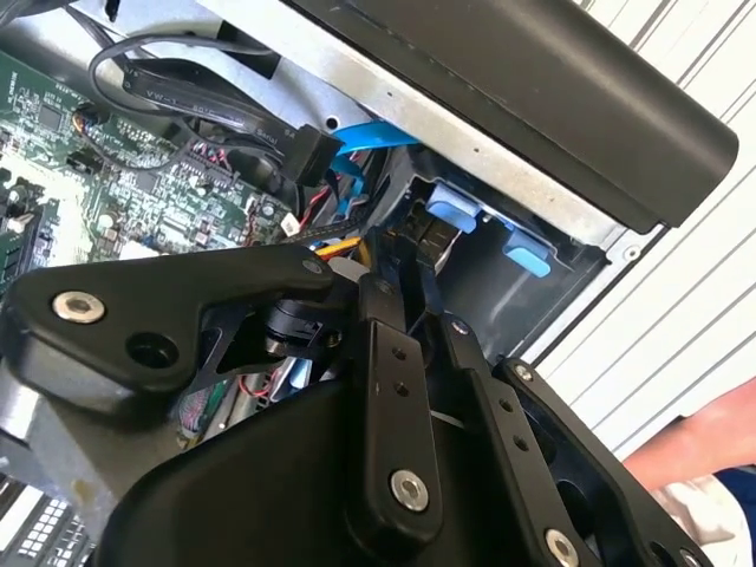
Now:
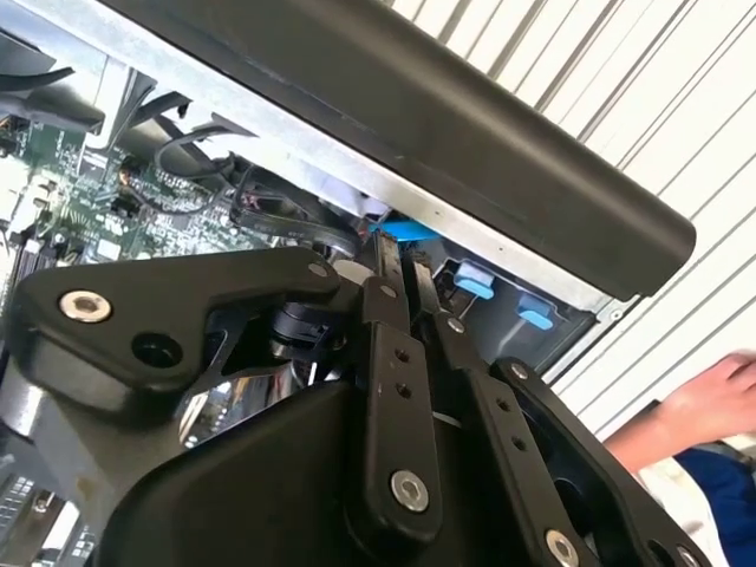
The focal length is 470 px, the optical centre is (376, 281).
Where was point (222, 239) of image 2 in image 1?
[192, 203]
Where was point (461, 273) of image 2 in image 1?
[434, 199]
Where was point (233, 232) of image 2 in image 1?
[203, 194]
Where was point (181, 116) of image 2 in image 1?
[111, 17]
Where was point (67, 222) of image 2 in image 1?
[24, 180]
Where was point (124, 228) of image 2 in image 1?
[85, 188]
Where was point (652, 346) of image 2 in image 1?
[681, 343]
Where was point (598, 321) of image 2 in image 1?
[608, 262]
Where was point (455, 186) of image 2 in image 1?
[412, 56]
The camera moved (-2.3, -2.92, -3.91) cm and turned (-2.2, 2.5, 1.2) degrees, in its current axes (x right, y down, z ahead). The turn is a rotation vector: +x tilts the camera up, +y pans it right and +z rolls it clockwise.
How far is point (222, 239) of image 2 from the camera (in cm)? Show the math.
Match in image 1: (192, 203)
Lens distortion: small
Without the rotation = (192, 203) rotated by (2.2, -2.5, -1.2) degrees = (165, 187)
Parallax in x = 165 - 222 = -57 px
Pixels from centre = 165 - 376 = -211 px
Depth = (focal length × move right - pixels from centre × move ahead) / parallax = (470 × (-2.3) - (-211) × (-3.91)) / (-57) = (-1081 - 825.01) / (-57) = -1906.01 / (-57) = 33.4 cm
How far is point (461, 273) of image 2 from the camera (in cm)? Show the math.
Match in image 1: (434, 199)
Lens distortion: small
Without the rotation = (434, 199) rotated by (2.2, -2.5, -1.2) degrees = (412, 180)
Parallax in y = 180 - 273 = -93 px
Pixels from centre = 180 - 281 = -101 px
Depth = (focal length × move down - pixels from centre × move ahead) / parallax = (470 × (-2.92) - (-101) × (-3.91)) / (-93) = (-1372.4 - 394.91) / (-93) = -1767.31 / (-93) = 19.0 cm
